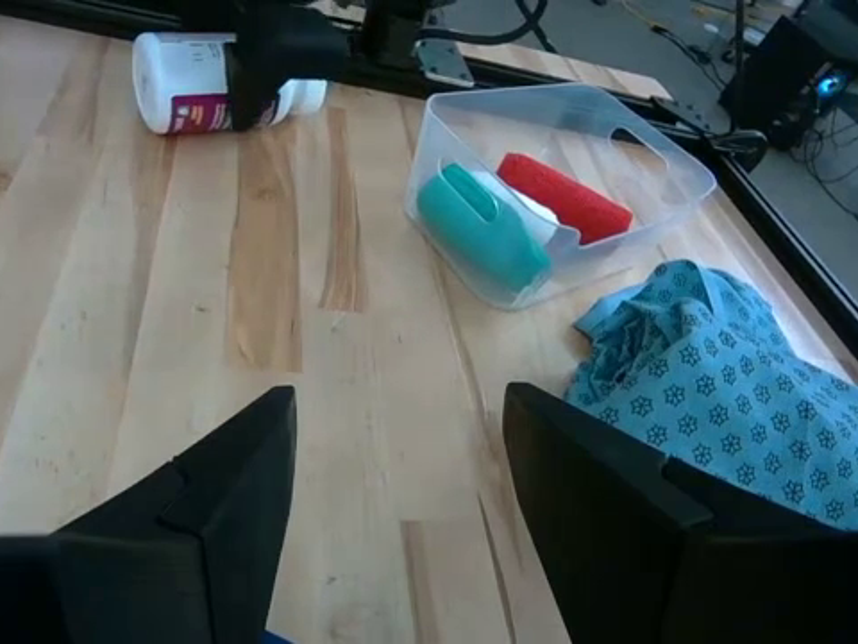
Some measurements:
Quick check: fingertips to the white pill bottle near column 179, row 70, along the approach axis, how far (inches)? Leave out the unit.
12.4
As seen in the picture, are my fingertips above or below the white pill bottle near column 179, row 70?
Below
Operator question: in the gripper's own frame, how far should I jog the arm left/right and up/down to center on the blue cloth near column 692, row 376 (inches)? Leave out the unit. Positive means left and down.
-5.7, 2.6
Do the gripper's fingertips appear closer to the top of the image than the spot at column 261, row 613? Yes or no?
Yes
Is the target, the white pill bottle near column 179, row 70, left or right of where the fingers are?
left
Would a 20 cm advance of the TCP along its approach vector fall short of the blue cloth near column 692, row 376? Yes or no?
No
